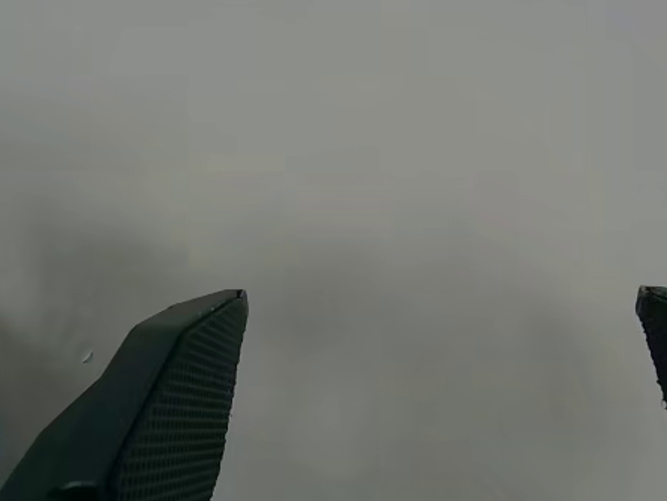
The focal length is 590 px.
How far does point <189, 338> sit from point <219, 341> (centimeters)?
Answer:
about 1.2 cm
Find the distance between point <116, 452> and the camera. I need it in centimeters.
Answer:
about 6.0 cm
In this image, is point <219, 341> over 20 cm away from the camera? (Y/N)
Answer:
N
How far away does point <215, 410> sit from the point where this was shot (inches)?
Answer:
about 3.4 in
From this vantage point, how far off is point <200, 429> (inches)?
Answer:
about 3.1 in
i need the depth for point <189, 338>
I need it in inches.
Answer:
about 3.0 in
